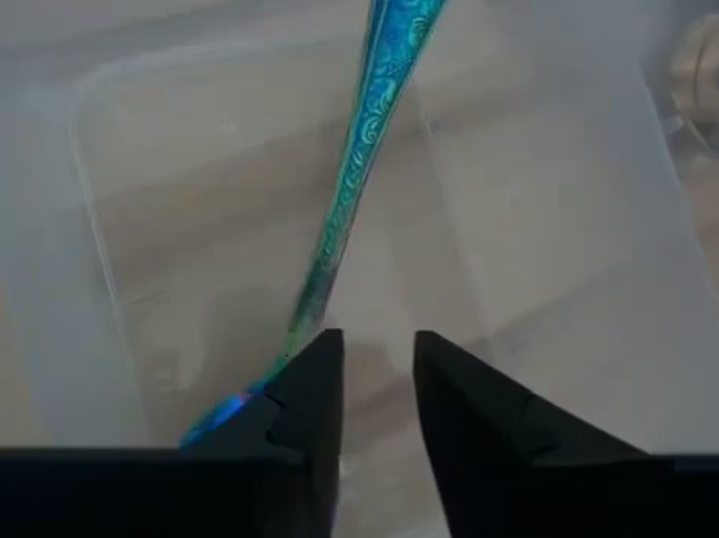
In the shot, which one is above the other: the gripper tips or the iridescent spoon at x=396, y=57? the iridescent spoon at x=396, y=57
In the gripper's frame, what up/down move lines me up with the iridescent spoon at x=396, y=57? up by 0.062 metres
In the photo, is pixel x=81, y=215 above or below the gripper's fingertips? above
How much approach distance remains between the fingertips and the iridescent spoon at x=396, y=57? 0.025 metres
